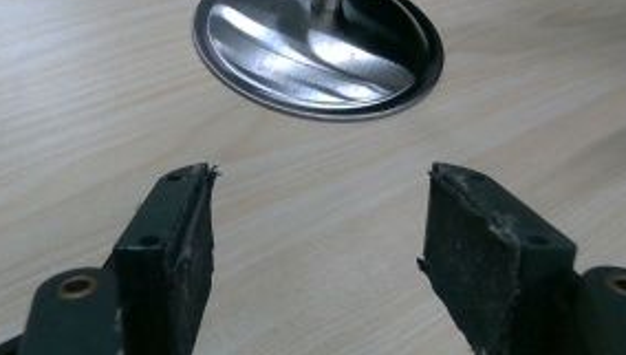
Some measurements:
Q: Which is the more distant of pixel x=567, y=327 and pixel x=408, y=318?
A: Pixel x=408, y=318
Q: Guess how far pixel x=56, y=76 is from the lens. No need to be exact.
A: 22cm
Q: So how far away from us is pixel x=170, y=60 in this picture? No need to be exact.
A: 24cm
